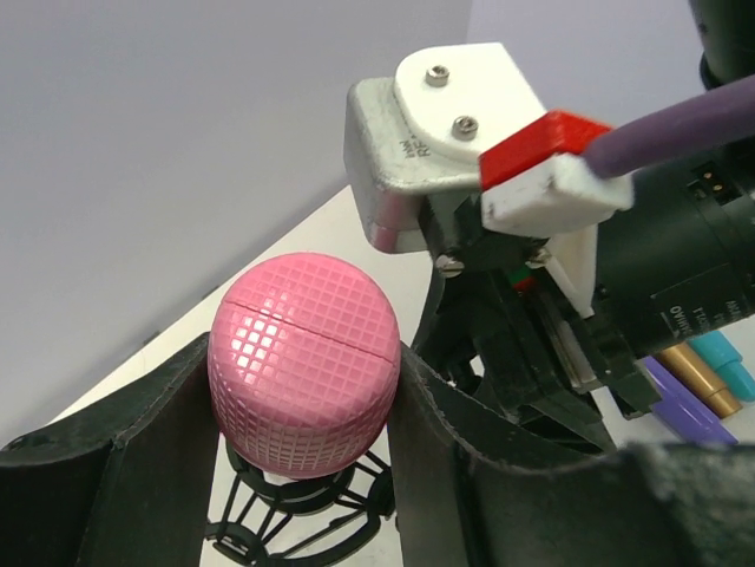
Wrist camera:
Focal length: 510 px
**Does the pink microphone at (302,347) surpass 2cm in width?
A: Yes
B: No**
A

